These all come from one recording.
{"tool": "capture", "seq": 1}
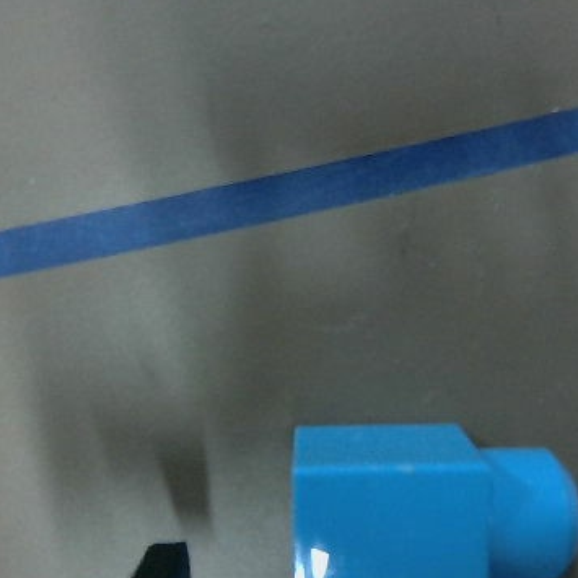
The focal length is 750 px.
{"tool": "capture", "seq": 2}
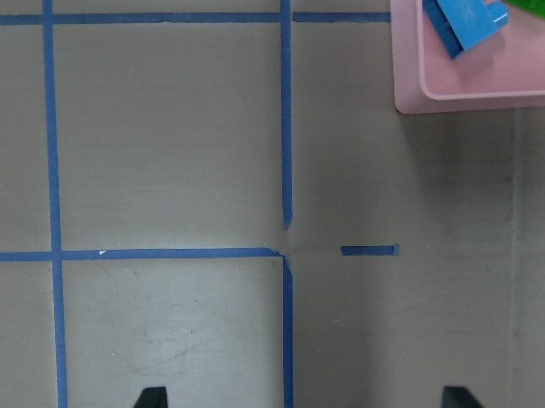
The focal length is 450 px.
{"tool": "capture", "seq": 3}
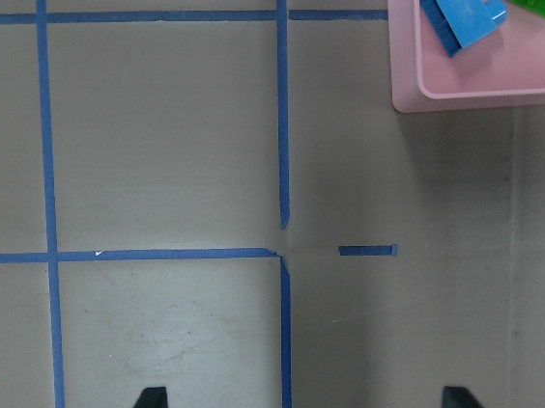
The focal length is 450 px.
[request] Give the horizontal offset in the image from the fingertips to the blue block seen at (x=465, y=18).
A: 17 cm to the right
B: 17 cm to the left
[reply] A: 17 cm to the right
